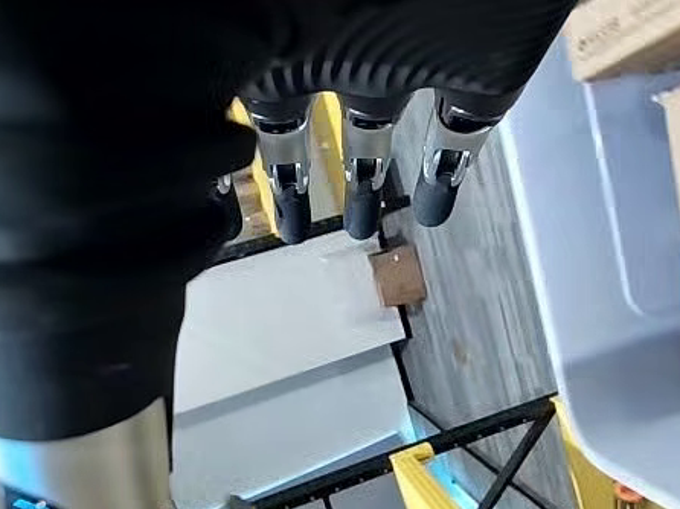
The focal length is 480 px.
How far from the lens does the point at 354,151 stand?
6.27 inches

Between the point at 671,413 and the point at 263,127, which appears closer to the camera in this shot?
the point at 263,127

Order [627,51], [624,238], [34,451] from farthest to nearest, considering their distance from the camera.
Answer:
1. [624,238]
2. [627,51]
3. [34,451]

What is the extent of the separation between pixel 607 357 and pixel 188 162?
355 millimetres

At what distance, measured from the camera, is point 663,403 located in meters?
0.334

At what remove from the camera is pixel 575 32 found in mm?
284

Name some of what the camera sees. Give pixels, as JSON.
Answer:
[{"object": "box wall", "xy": [625, 296]}]

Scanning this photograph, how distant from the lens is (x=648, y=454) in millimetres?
301

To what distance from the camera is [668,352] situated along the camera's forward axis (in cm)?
33.5

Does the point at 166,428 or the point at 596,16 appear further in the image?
the point at 596,16

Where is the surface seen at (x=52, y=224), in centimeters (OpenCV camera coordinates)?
(-2.9, -0.3, 4.9)

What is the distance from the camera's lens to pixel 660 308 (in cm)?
33.2

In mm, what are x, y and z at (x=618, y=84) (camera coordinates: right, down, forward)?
(169, -102, 311)

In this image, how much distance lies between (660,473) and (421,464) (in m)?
0.518

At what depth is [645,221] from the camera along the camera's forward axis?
0.324m

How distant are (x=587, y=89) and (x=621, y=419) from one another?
0.222 meters

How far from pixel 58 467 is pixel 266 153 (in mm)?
113

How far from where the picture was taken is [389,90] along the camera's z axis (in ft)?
0.292
